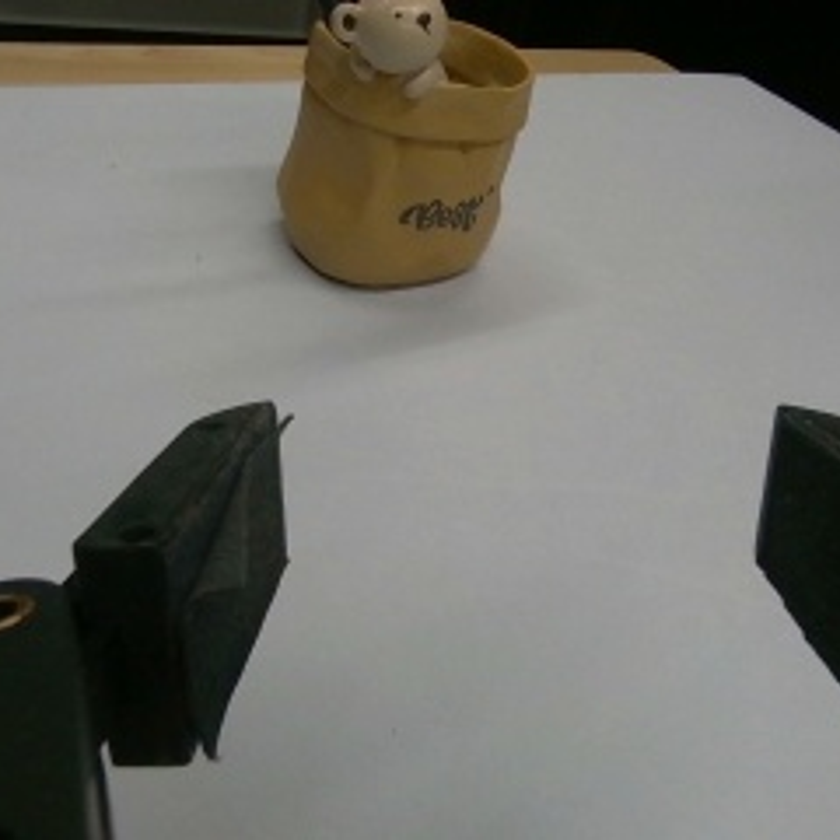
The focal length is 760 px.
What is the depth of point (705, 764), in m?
0.178
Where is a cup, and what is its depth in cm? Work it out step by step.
Position in the image: (404, 162)
Opposite edges: (297, 121), (506, 168)
Size in pixels = sqrt((506 - 297)**2 + (168 - 121)**2) = 214 px
Real size ~ 7.5 cm
Distance = focal length * real size / size in pixels = 760 * 7.5 / 214 = 26.6 cm
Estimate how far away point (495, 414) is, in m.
0.250
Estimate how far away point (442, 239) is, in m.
0.277
